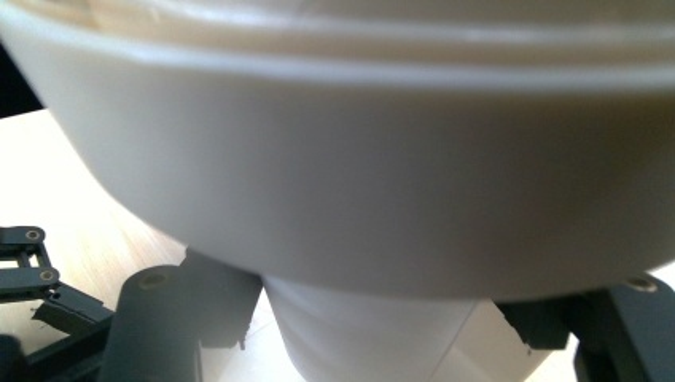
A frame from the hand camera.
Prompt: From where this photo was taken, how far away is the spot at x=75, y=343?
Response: The depth of the spot at x=75, y=343 is 0.166 m.

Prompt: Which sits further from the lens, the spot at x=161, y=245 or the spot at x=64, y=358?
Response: Of the two, the spot at x=64, y=358 and the spot at x=161, y=245, the farther is the spot at x=161, y=245.

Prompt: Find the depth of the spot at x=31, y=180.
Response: In camera coordinates, the spot at x=31, y=180 has a depth of 0.296 m.

